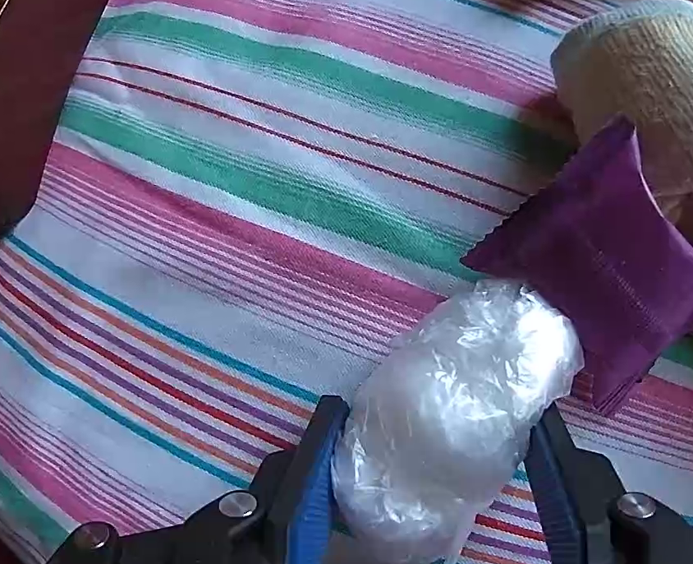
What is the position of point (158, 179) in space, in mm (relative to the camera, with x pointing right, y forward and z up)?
(-57, 142, 30)

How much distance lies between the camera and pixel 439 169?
0.131 metres

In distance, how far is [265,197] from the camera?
136 mm

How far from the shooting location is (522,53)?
13.6cm

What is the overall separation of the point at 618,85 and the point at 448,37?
0.059 metres

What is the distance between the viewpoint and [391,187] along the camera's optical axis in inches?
5.18

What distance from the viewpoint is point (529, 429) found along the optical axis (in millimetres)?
95

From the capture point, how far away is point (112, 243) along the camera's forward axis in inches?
5.49

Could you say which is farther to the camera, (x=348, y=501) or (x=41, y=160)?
(x=41, y=160)

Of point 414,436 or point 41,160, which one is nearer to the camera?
point 414,436

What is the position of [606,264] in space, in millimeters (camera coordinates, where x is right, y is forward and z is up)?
(55, 98, 4)

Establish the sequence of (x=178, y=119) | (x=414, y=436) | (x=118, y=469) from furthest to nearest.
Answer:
(x=178, y=119) → (x=118, y=469) → (x=414, y=436)

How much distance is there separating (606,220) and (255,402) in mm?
93

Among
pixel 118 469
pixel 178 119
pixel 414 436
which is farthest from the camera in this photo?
pixel 178 119

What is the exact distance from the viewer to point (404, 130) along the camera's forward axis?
13.5 cm

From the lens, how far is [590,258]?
10.0 centimetres

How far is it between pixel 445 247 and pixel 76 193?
0.382 ft

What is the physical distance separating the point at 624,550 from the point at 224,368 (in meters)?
0.100

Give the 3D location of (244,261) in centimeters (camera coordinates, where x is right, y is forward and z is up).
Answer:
(-2.7, 13.3, 0.5)

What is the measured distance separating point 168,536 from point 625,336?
0.100 m

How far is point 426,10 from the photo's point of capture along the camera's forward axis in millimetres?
142

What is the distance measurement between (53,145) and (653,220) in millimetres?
182
